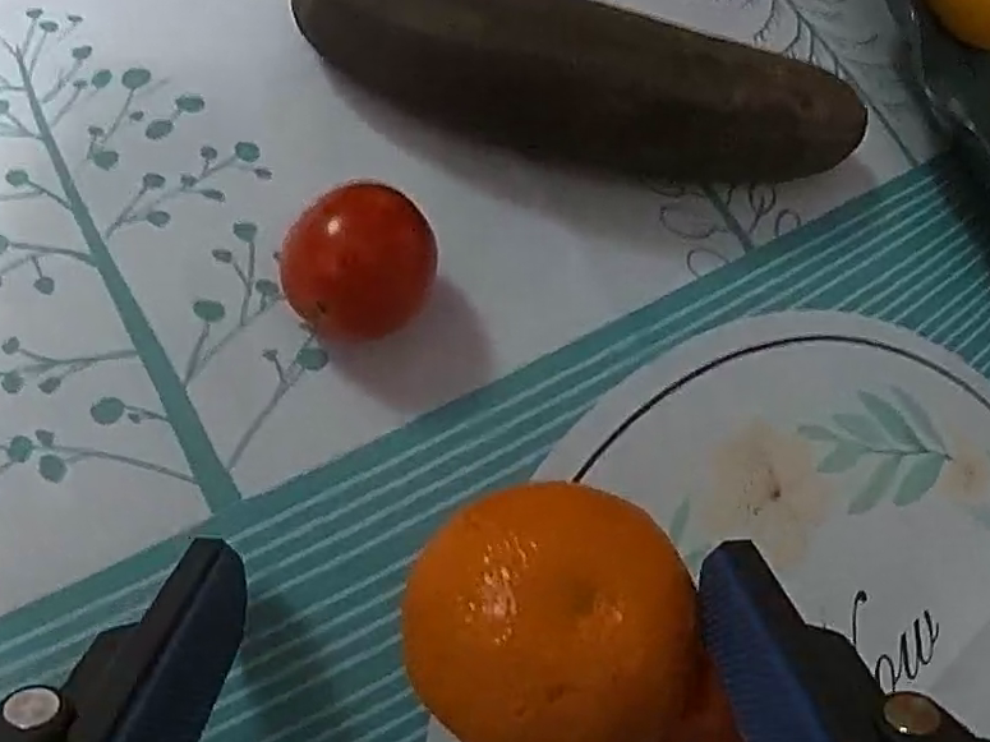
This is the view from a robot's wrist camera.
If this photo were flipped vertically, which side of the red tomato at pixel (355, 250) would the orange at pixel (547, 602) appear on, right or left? right
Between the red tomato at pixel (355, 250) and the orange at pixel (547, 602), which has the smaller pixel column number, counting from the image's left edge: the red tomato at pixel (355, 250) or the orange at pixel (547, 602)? the red tomato
